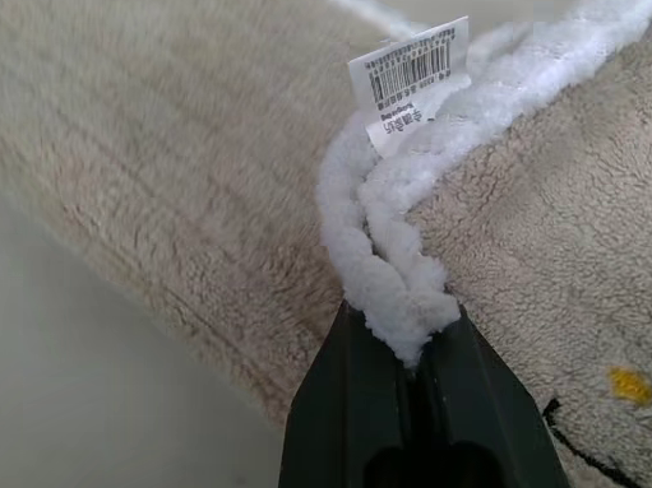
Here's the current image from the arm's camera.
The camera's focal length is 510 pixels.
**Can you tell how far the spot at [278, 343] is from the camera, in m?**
0.093

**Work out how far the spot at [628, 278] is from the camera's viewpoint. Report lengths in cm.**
8.9

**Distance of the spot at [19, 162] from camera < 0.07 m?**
no

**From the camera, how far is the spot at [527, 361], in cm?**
8.3

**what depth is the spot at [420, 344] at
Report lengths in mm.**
66

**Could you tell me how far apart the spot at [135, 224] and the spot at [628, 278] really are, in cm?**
9.6

